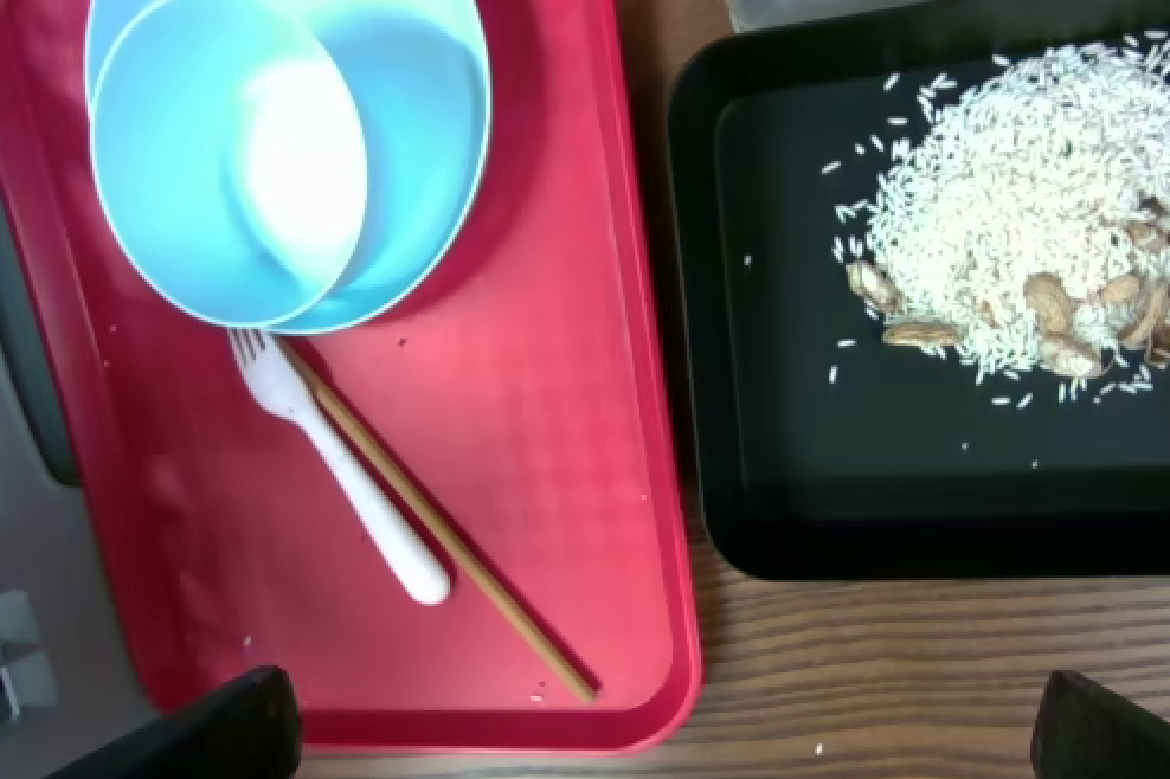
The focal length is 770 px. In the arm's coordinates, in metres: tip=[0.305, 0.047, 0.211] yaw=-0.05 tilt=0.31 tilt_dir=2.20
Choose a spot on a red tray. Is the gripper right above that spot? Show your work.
Red tray: at (500, 377)
Spot straight below the gripper: (775, 411)
Offset right in the image ≈ -0.116 m
Offset up in the image ≈ 0.008 m
Image right, in the arm's axes = (cos(yaw), sin(yaw)) = (cos(-0.05), sin(-0.05)) = (0.999, -0.050)
Image up, in the arm's axes = (-sin(yaw), cos(yaw)) = (0.050, 0.999)
Move = offset right × image right + offset up × image up = -0.116 × (0.999, -0.050) + 0.008 × (0.050, 0.999) = (-0.115, 0.014) m
Target = tip + move = (0.305, 0.047) + (-0.115, 0.014) = (0.190, 0.061) m
Length of the move = √((-0.115)² + 0.014²) = 0.116 m
Lined up (within 0.02 m)? 0.116 ≥ 0.02, so no
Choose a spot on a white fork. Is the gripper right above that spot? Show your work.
White fork: at (280, 391)
Spot straight below the gripper: (775, 411)
Offset right in the image ≈ -0.216 m
Offset up in the image ≈ 0.000 m
Image right, in the arm's axes = (cos(yaw), sin(yaw)) = (cos(-0.05), sin(-0.05)) = (0.999, -0.050)
Image up, in the arm's axes = (-sin(yaw), cos(yaw)) = (0.050, 0.999)
Move = offset right × image right + offset up × image up = -0.216 × (0.999, -0.050) + 0.000 × (0.050, 0.999) = (-0.216, 0.011) m
Target = tip + move = (0.305, 0.047) + (-0.216, 0.011) = (0.089, 0.058) m
Length of the move = √((-0.216)² + 0.011²) = 0.216 m
Lined up (within 0.02 m)? 0.216 ≥ 0.02, so no
